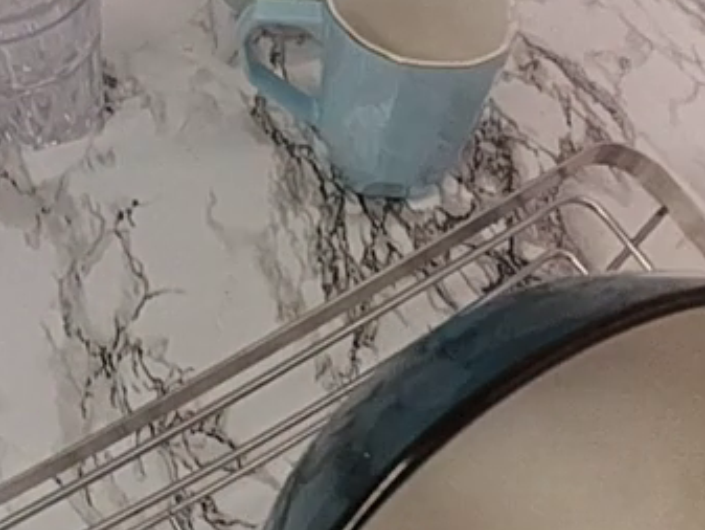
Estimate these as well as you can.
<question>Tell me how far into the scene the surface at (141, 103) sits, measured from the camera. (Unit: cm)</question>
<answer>37.9 cm</answer>
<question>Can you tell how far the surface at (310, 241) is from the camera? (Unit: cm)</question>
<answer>35.1 cm</answer>
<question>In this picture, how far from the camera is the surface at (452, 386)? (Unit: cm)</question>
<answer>7.6 cm</answer>
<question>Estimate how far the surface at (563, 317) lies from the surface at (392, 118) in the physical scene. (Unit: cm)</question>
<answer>22.9 cm</answer>
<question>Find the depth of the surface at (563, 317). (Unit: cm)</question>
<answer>7.9 cm</answer>
